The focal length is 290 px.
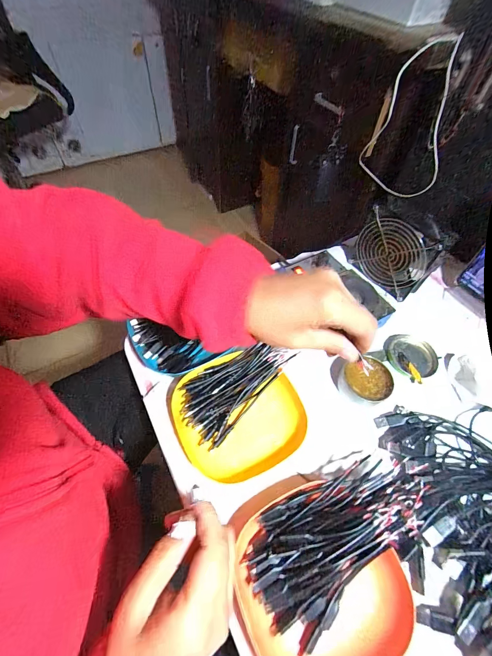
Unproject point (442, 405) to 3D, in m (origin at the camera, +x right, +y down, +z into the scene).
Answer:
(0.256, 0.101, 0.385)

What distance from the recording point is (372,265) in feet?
1.593

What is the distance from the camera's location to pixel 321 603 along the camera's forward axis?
0.851 ft

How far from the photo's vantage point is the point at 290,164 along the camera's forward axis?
2.894 ft

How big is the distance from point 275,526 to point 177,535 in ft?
0.366

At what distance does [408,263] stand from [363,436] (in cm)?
26.2

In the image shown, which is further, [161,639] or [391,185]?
[391,185]

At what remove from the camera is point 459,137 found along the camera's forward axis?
0.474 metres

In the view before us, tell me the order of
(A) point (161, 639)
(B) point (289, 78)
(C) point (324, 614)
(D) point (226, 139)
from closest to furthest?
(A) point (161, 639) → (C) point (324, 614) → (B) point (289, 78) → (D) point (226, 139)

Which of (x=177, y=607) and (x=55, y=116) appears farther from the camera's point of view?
(x=55, y=116)

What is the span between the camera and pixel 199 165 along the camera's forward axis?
1.046m

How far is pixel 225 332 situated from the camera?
0.243 metres

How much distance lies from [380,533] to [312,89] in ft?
2.725

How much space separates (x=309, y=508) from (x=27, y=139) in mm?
1227

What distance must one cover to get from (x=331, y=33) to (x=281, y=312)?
1.982 ft

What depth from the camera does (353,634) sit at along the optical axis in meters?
0.254

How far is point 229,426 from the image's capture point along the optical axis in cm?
34.8

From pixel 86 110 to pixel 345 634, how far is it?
1587 millimetres

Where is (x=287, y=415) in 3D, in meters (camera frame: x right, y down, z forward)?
(0.049, 0.104, 0.353)

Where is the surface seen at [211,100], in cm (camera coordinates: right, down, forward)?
(-10.8, -71.7, 92.8)

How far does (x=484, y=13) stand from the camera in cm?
39.1

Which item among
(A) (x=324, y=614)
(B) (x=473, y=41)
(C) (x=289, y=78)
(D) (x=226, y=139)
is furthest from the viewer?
(D) (x=226, y=139)

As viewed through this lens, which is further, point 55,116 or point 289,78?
point 55,116
